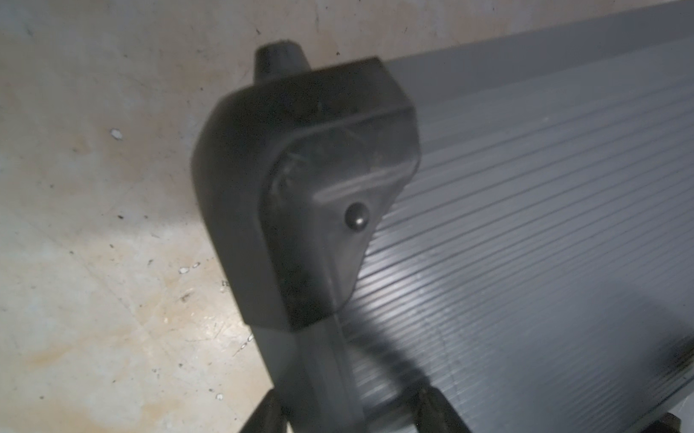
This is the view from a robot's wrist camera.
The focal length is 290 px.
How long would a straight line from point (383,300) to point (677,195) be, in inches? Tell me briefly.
It's about 5.4 in.
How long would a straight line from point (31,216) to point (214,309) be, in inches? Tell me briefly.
It's about 3.3 in.
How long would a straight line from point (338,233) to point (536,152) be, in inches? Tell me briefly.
It's about 2.6 in.
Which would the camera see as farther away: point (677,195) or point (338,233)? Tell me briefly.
The more distant is point (677,195).
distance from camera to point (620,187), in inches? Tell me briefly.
It's about 4.1 in away.
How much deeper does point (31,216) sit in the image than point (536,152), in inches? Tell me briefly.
Something like 1.2 in.
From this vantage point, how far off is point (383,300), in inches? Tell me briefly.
Depth: 3.1 in.
